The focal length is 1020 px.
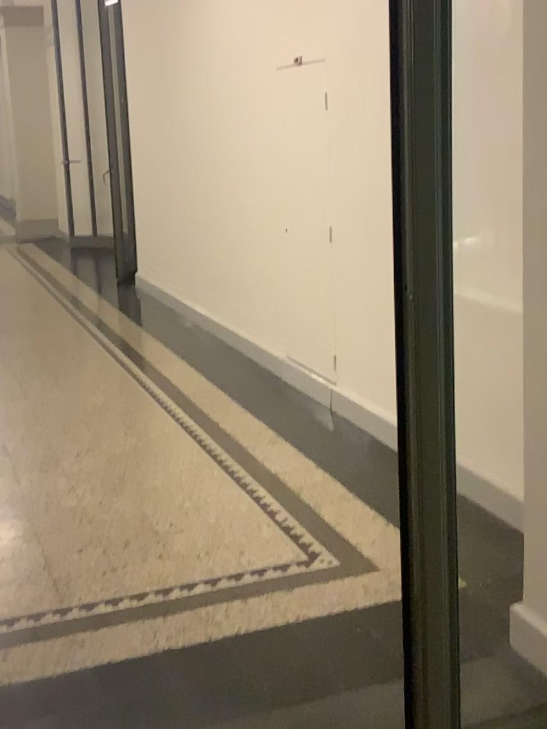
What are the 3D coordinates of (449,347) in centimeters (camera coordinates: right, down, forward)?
(37, -4, 213)

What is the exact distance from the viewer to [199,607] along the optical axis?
3208 millimetres

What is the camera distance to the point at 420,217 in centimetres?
202

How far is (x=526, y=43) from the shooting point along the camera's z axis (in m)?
1.87

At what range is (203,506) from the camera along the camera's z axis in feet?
13.2

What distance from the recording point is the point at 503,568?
10.0ft

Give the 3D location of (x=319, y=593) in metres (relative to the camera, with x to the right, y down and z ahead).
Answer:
(0.14, 0.71, 3.28)

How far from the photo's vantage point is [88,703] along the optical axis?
8.87 feet

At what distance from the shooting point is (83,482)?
4.31m

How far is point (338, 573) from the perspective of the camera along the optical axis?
134 inches

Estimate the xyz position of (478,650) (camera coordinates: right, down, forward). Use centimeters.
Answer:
(55, 77, 284)

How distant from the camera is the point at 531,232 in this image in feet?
6.30
